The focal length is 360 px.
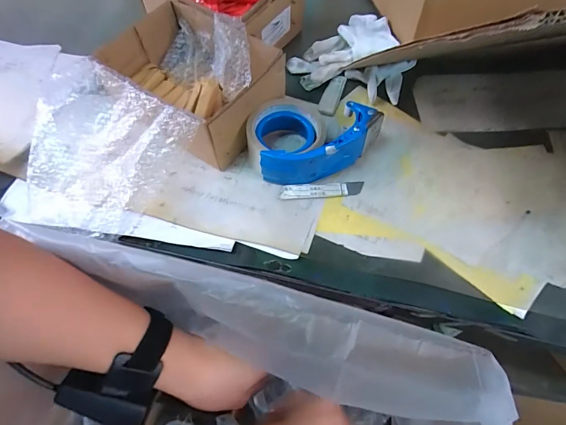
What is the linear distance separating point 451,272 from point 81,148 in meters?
0.447

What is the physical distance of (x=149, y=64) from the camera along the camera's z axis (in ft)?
1.623

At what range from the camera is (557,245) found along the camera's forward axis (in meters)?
0.407

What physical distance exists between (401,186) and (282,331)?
10.57 inches

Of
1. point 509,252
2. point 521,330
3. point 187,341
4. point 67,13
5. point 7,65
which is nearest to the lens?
point 187,341

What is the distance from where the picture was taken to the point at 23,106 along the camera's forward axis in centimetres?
51.8

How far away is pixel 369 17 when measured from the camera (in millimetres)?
562

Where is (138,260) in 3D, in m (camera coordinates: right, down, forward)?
(-0.102, 0.034, 0.252)

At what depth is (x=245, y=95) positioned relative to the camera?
0.408 m

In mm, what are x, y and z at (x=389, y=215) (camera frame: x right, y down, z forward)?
(127, 3, 427)

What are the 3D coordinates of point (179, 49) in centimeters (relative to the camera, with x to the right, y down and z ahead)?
(-14.3, -22.4, 49.3)

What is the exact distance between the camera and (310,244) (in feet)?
1.353

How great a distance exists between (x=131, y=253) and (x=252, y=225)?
181mm

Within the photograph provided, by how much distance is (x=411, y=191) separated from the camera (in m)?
0.437

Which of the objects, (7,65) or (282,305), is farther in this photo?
(7,65)

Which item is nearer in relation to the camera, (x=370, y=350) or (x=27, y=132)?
(x=370, y=350)

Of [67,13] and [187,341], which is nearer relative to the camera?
[187,341]

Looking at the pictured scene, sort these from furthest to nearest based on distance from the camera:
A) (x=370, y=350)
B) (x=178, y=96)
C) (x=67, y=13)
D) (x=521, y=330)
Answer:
(x=67, y=13) → (x=178, y=96) → (x=521, y=330) → (x=370, y=350)

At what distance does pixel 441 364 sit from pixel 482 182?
0.984 feet

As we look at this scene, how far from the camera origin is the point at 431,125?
485 millimetres

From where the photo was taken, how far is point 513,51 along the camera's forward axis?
54.5 cm

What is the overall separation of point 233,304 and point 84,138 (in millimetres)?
312

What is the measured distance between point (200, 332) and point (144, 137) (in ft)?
0.747
